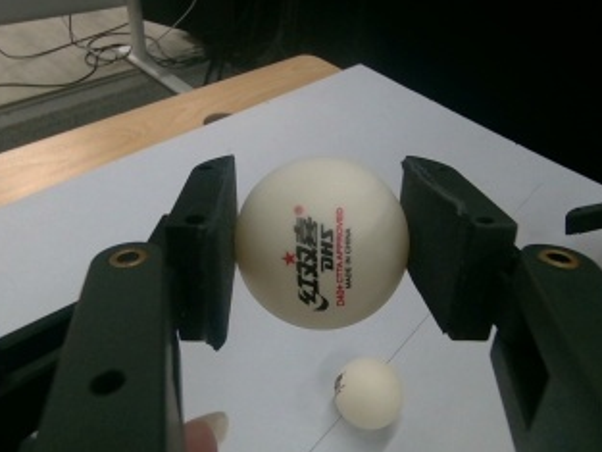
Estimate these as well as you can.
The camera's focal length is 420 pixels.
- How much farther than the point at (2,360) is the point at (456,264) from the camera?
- 2.1 centimetres
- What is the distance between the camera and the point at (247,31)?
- 179.8 centimetres
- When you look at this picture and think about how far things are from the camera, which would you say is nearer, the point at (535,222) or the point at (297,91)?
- the point at (535,222)
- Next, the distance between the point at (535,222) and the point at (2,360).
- 46.0 centimetres
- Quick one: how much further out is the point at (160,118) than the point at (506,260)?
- 41.5 centimetres
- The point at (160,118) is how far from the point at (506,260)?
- 48.4 centimetres
